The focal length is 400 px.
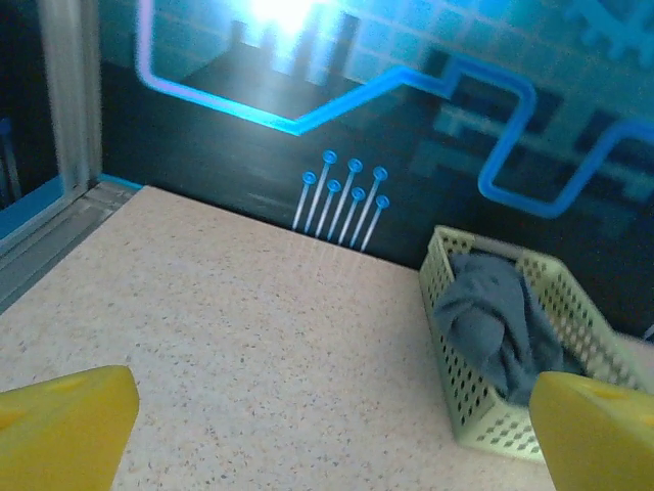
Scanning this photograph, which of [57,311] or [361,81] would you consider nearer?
[57,311]

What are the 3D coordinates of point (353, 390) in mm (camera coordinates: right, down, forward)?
(27, 148, 405)

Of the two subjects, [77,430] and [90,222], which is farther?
[90,222]

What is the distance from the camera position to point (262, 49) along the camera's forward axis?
47.6 centimetres

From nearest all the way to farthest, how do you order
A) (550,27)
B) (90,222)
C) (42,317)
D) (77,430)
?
(77,430) < (42,317) < (550,27) < (90,222)

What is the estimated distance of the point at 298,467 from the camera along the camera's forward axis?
0.329 metres

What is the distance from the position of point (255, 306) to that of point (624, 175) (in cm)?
50.3

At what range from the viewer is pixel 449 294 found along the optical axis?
39.0cm

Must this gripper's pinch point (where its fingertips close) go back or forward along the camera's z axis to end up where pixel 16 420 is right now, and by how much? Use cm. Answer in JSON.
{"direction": "back", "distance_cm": 2.3}

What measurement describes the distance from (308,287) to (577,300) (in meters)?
0.365

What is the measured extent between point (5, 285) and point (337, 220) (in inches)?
15.81

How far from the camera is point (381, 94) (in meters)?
0.492

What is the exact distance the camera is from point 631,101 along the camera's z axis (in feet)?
1.538

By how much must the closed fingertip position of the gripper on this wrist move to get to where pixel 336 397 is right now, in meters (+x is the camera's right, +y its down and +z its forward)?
(0.008, 0.116, 0.300)

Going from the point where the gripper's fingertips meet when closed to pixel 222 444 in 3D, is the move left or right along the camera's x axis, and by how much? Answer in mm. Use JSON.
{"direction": "left", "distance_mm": 87}

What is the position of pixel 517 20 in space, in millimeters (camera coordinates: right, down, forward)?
(211, -248, 436)

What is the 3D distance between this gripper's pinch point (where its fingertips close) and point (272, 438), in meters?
0.286

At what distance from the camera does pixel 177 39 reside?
0.479 m

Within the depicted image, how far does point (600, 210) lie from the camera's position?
54.6 cm

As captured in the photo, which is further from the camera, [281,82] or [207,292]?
[281,82]

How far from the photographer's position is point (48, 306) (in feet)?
1.238

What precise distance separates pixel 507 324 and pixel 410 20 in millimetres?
344

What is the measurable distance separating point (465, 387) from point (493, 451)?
72mm

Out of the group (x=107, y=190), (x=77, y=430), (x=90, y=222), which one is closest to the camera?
(x=77, y=430)

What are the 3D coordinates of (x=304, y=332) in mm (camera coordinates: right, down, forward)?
(-26, 99, 447)

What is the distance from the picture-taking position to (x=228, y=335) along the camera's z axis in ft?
1.357

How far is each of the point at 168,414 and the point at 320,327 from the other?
186mm
